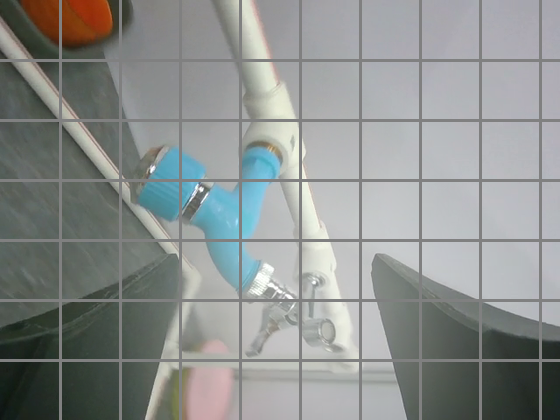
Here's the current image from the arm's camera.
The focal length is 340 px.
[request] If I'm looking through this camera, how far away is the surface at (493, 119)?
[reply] approximately 55.1 centimeters
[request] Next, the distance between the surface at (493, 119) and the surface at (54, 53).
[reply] approximately 66.4 centimeters
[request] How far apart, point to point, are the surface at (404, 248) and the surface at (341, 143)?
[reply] approximately 24.2 centimeters
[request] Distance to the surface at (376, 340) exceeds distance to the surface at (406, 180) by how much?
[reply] approximately 15.8 centimeters
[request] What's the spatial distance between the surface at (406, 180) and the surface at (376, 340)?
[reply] approximately 38.7 centimeters
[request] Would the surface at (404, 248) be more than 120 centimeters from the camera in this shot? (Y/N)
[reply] N
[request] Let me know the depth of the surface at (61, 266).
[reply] approximately 49.2 centimeters
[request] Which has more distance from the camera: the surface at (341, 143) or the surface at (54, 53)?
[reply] the surface at (341, 143)
